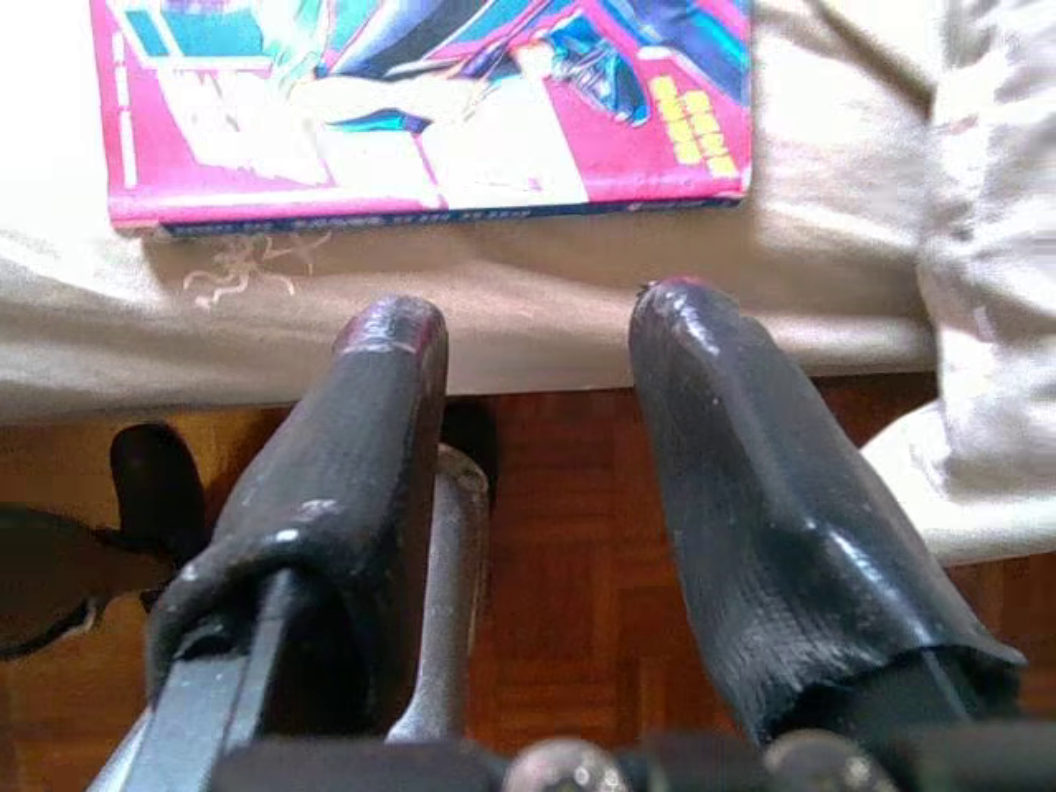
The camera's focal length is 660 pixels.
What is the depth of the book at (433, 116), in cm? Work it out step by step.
True span: about 21.1 cm
Endpoints: (101, 116), (749, 116)
Apparent span = 749 - 101 = 648 px
Distance from the camera = focal length * true span / apparent span = 660 * 21.1 / 648 = 21.5 cm
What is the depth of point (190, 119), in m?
0.216
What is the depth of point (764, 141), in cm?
21.4
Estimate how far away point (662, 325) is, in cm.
8.7
